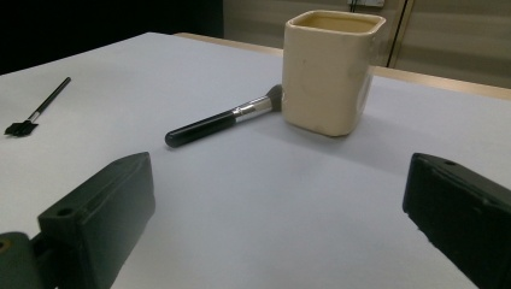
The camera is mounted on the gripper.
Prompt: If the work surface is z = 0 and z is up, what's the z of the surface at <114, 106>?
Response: Around 0 cm.

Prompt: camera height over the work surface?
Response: Around 17 cm.

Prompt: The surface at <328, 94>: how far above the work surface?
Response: Around 5 cm.

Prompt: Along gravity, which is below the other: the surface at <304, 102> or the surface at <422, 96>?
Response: The surface at <422, 96>.

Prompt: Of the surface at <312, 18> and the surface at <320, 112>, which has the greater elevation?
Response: The surface at <312, 18>.

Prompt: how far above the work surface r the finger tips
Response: Around 9 cm.

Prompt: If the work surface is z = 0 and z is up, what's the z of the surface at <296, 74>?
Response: Around 7 cm.

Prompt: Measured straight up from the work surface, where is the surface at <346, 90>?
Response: Around 6 cm.

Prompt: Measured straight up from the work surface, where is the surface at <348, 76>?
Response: Around 7 cm.

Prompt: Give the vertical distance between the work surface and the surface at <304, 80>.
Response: Around 6 cm.

